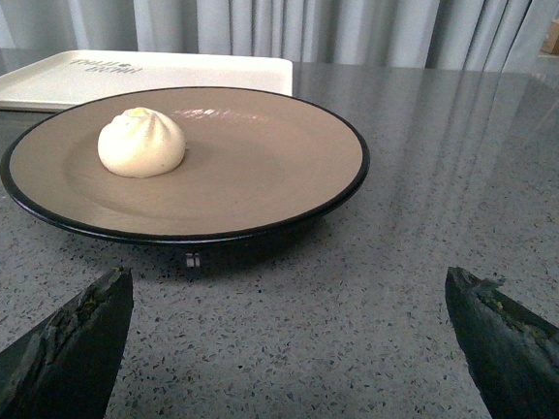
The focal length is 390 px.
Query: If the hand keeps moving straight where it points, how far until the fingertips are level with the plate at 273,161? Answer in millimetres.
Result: 178 millimetres
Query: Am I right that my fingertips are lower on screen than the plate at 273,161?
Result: yes
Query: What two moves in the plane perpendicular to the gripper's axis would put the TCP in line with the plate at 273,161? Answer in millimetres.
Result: 9 millimetres to the right, then 52 millimetres down
